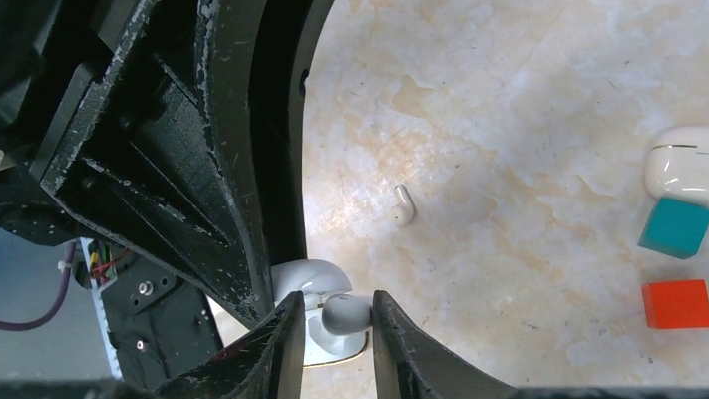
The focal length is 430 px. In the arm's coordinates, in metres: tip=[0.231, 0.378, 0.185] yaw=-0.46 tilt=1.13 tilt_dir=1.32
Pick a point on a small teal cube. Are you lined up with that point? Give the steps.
Small teal cube: at (680, 218)
Going straight down, the gripper lands at: (338, 300)
Offset right in the image ≈ 0.140 m
Offset up in the image ≈ 0.050 m
Image right, in the arm's axes = (cos(yaw), sin(yaw)) = (cos(-0.46), sin(-0.46)) = (0.896, -0.444)
Image up, in the arm's axes = (-sin(yaw), cos(yaw)) = (0.444, 0.896)
Move = offset right × image right + offset up × image up = 0.140 × (0.896, -0.444) + 0.050 × (0.444, 0.896) = (0.148, -0.017) m
Target = tip + move = (0.231, 0.378) + (0.148, -0.017) = (0.379, 0.361) m
Distance to move = √(0.148² + (-0.017)²) = 0.149 m
Lined up (within 0.02 m)? 0.149 ≥ 0.02, so no
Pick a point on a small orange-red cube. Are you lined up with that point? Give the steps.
Small orange-red cube: at (677, 305)
Going straight down, the gripper lands at: (338, 300)
Offset right in the image ≈ 0.133 m
Offset up in the image ≈ 0.004 m
Image right, in the arm's axes = (cos(yaw), sin(yaw)) = (cos(-0.46), sin(-0.46)) = (0.896, -0.444)
Image up, in the arm's axes = (-sin(yaw), cos(yaw)) = (0.444, 0.896)
Move = offset right × image right + offset up × image up = 0.133 × (0.896, -0.444) + 0.004 × (0.444, 0.896) = (0.121, -0.055) m
Target = tip + move = (0.231, 0.378) + (0.121, -0.055) = (0.352, 0.323) m
Distance to move = √(0.121² + (-0.055)²) = 0.133 m
Lined up (within 0.02 m)? 0.133 ≥ 0.02, so no
